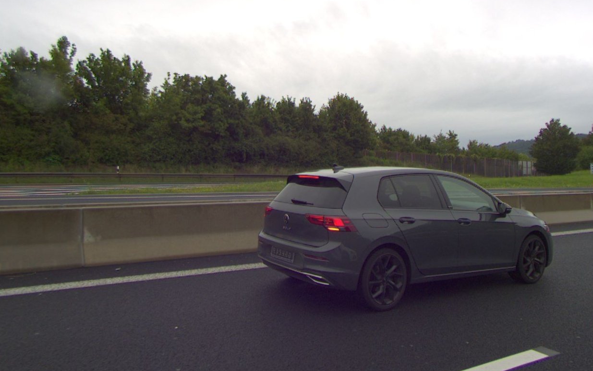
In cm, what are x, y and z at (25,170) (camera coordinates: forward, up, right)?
(3446, 109, -2037)

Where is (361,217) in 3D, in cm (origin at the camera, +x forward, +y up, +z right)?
(482, -30, 65)

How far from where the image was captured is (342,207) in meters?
4.76

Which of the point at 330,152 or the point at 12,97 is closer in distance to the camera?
the point at 12,97

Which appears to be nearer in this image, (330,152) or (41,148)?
(41,148)

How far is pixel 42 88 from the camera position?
135ft

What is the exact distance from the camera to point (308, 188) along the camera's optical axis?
4691 millimetres

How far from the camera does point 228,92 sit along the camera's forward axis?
2142 inches

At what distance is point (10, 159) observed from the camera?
37580mm

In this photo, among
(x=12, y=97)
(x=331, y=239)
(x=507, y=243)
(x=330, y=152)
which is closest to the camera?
(x=331, y=239)

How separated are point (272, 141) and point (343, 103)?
15793mm

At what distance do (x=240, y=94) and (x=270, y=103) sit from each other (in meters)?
4.41

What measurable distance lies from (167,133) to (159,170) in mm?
7740

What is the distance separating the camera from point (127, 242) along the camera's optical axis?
6.94 meters

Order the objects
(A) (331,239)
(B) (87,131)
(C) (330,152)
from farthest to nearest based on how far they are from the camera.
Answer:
(C) (330,152), (B) (87,131), (A) (331,239)

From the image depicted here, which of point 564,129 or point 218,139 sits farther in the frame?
point 564,129

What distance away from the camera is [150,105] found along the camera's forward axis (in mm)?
49276

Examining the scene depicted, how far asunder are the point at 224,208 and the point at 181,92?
47717 millimetres

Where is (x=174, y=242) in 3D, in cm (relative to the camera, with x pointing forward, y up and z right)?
(727, -85, -190)

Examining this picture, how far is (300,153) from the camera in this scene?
198 feet

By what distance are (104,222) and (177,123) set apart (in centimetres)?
4433

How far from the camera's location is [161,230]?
24.0 ft

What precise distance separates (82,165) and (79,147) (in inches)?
71.7
